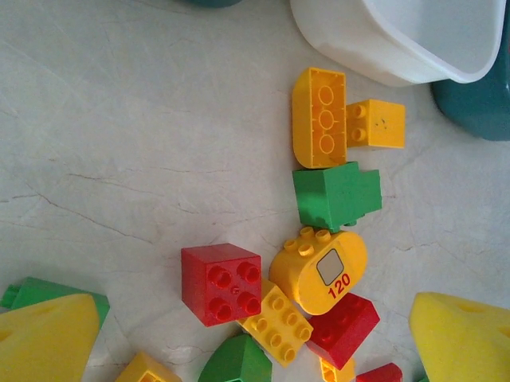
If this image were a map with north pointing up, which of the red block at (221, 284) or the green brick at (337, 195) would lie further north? the green brick
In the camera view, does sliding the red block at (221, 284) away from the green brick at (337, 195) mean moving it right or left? left
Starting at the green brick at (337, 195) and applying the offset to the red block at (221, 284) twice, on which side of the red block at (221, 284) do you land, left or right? left
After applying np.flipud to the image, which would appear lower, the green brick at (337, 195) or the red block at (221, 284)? the green brick
